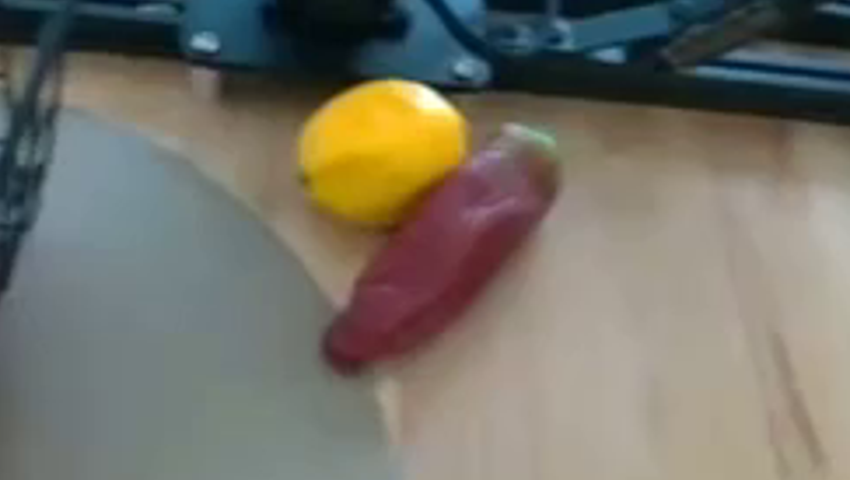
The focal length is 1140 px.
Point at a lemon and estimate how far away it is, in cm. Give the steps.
Pixel: (383, 134)
Edges: (316, 201), (437, 95)
Size in pixels = sqrt((437 - 316)^2 + (201 - 95)^2) = 161 px
True size: about 6.1 cm
Depth = focal length * true size / size in pixels = 1140 * 6.1 / 161 = 43.2 cm
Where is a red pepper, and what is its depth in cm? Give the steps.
Pixel: (477, 211)
Edges: (408, 222), (481, 286)
Size in pixels = sqrt((481 - 408)^2 + (286 - 222)^2) = 97 px
True size: about 3.6 cm
Depth = focal length * true size / size in pixels = 1140 * 3.6 / 97 = 42.3 cm
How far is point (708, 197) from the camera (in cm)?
50.4
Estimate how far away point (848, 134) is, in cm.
54.5
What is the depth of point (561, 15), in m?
0.523
